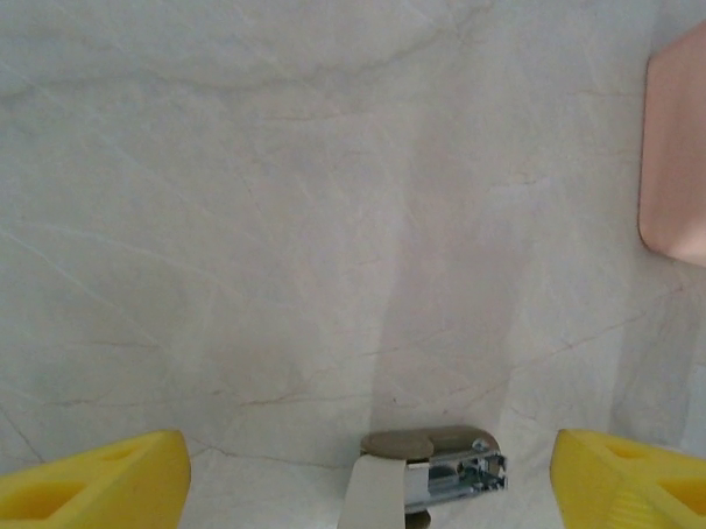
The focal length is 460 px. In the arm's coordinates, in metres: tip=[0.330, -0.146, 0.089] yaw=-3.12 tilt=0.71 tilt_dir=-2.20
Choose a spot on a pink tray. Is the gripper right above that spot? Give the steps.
Pink tray: pixel (694, 104)
Going straight down, the gripper lands at: (272, 402)
Offset right in the picture ≈ 0.198 m
Offset up in the picture ≈ 0.131 m
Picture right, in the arm's axes = (cos(yaw), sin(yaw)) = (cos(-3.12), sin(-3.12)) = (-1.000, -0.022)
Picture up, in the arm's axes = (-sin(yaw), cos(yaw)) = (0.022, -1.000)
Move = offset right × picture right + offset up × picture up = 0.198 × (-1.000, -0.022) + 0.131 × (0.022, -1.000) = (-0.195, -0.135) m
New position = tip + move = (0.330, -0.146) + (-0.195, -0.135) = (0.135, -0.281) m
Distance to move = √((-0.195)² + (-0.135)²) = 0.237 m
Lined up (within 0.02 m)? 0.237 ≥ 0.02, so no
